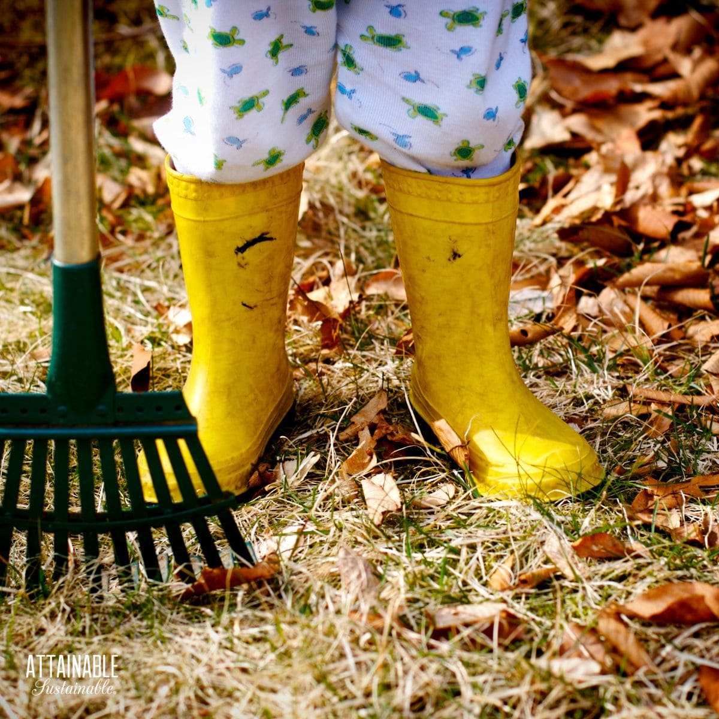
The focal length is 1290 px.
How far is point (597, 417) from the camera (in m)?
0.879
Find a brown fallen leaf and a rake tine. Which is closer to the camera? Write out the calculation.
Brown fallen leaf: pixel (588, 80), depth ≈ 128.3 cm
Rake tine: pixel (36, 511), depth ≈ 73.4 cm
Comparison: 73.4 < 128.3
Closer: rake tine
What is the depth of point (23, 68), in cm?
142.8
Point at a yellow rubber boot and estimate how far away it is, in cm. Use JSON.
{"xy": [477, 335], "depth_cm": 80.4}
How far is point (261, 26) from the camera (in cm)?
70.4
